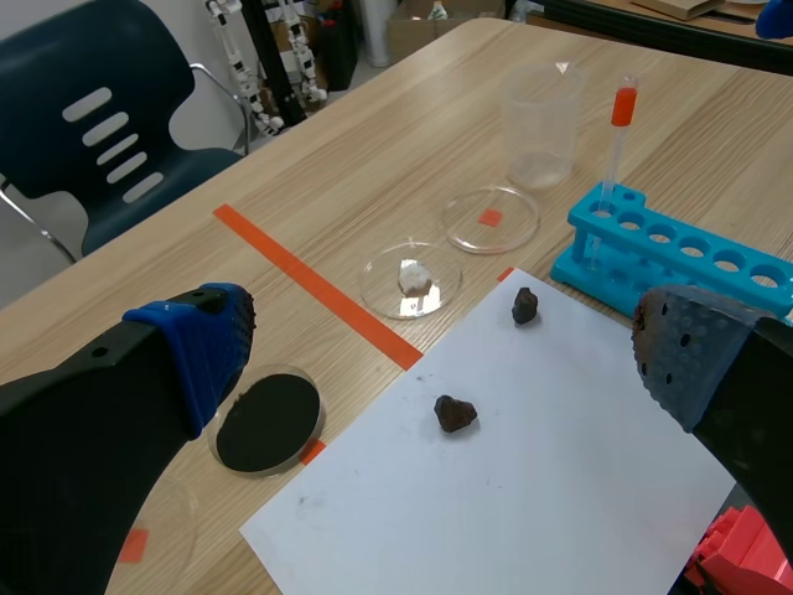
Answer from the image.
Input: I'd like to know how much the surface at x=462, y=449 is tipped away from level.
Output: 0°
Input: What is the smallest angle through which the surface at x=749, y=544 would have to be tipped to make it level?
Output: 30°
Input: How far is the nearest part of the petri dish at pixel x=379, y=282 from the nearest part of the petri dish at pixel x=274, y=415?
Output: 8.1 centimetres
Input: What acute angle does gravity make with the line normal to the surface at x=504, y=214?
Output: 0°
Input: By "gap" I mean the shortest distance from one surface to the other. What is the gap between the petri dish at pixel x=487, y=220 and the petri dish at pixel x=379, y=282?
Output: 1.2 centimetres
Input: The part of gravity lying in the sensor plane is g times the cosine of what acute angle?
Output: 48°
